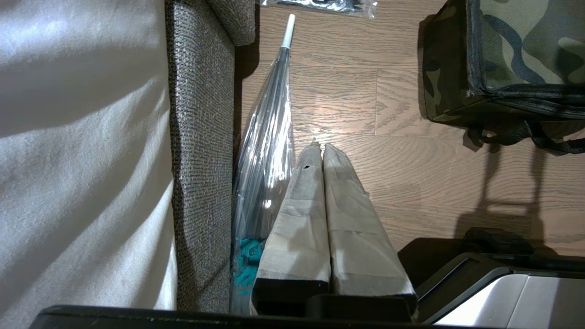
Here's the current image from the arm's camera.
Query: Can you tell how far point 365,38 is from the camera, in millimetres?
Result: Measured from the camera, point 365,38 is 584 mm away.
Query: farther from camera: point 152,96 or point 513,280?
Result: Of the pair point 152,96 and point 513,280, the one farther out is point 513,280.
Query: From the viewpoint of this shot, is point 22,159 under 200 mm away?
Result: yes
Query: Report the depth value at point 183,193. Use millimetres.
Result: The estimated depth of point 183,193 from the camera is 286 mm.
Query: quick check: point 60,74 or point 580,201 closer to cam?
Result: Comparing point 60,74 and point 580,201, the smaller distance from the camera belongs to point 60,74.
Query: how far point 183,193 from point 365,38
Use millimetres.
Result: Going straight from point 183,193 to point 365,38 covers 482 mm.
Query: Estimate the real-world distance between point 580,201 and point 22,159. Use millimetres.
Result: The real-world distance between point 580,201 and point 22,159 is approximately 818 mm.
